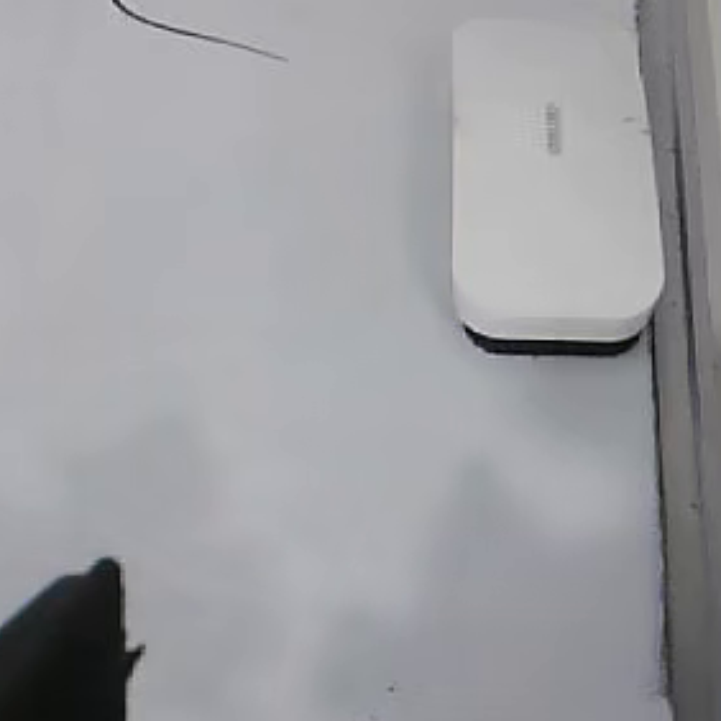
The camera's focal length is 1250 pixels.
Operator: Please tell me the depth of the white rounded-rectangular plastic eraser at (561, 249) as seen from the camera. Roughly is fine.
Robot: Its depth is about 14 in.
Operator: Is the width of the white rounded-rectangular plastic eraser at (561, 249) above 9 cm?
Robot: no
